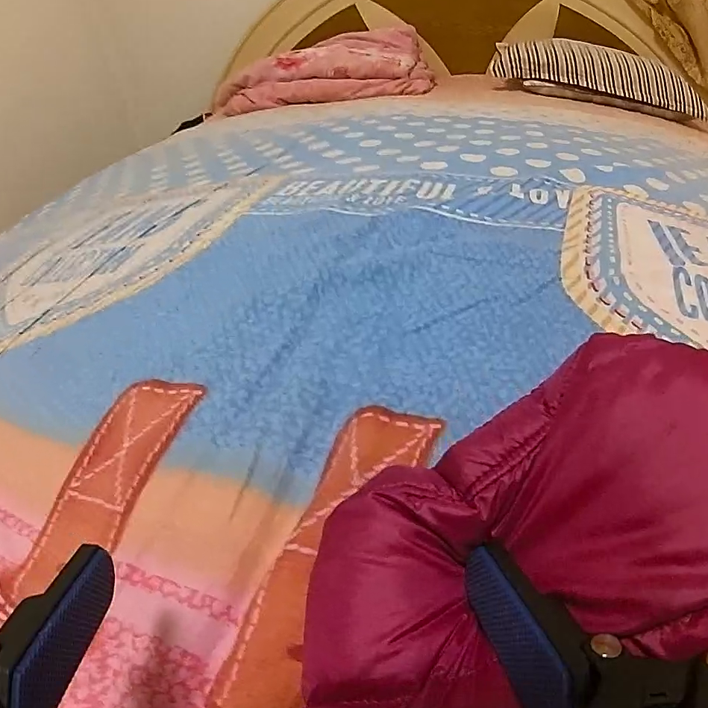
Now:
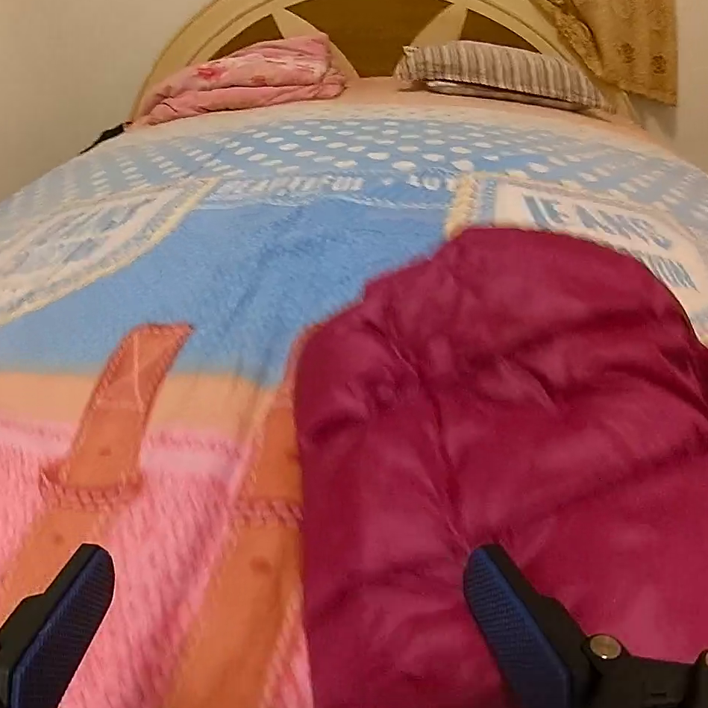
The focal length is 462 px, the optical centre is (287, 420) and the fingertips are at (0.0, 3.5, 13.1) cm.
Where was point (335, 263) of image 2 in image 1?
[411, 302]
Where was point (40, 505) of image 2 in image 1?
out of view
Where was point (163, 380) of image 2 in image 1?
[152, 470]
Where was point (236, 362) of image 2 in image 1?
[250, 455]
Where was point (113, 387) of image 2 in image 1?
[93, 469]
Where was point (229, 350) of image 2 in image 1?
[245, 433]
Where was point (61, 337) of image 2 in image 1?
[59, 380]
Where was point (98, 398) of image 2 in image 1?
[74, 483]
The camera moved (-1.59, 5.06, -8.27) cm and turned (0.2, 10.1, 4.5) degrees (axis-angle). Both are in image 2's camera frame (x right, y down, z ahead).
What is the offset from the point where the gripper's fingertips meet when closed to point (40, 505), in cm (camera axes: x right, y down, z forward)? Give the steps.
In image 1: out of view, so can't triangulate
Depth by eye ≈ 20.6 cm
Right of the camera ≈ -12.4 cm
Down from the camera ≈ 4.3 cm
Offset = (right, down, depth) - fingertips = (-12.4, 4.3, 20.6) - (0.0, 3.5, 13.1) = (-12.4, 0.8, 7.5) cm
If I closed now, would that point be between the fingertips? no
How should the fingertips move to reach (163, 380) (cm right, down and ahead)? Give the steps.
In image 1: (152, 470)
Lens distortion: small
Without the rotation = (152, 470) rotated by (-0.2, -10.1, -4.5) degrees = (63, 490)
Parallax in y = 490 - 380 = 110 px
Pixels from centre = 490 - 420 = 70 px
Depth = (focal length · move down - pixels from centre · move ahead) / parallax = (462 · 5.06 - 70 · (-8.27)) / 110 = (2337.72 - (-578.9)) / 110 = 2916.62 / 110 = 26.5 cm
Right of the camera ≈ -7.3 cm
Down from the camera ≈ -2.4 cm
Offset = (right, down, depth) - fingertips = (-7.3, -2.4, 26.5) - (0.0, 3.5, 13.1) = (-7.3, -5.9, 13.4) cm
If I closed now, would that point be between the fingertips? no
